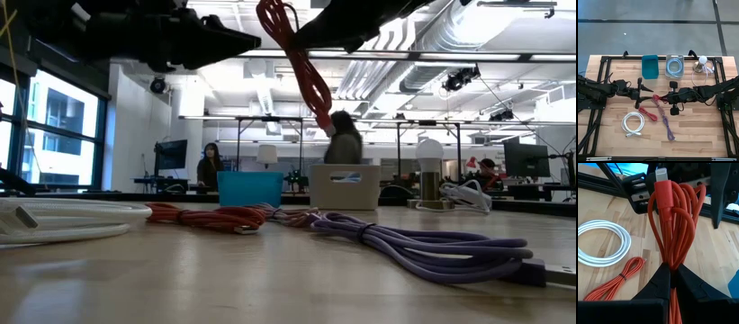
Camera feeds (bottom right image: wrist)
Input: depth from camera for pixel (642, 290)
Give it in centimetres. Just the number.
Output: 6.6
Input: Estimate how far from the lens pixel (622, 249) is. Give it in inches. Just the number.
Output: 13.7
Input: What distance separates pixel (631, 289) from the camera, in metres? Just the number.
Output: 0.299
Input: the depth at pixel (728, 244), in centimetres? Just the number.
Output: 48.7
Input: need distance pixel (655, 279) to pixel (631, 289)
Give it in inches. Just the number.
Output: 9.5
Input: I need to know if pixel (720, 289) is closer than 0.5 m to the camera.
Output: Yes.
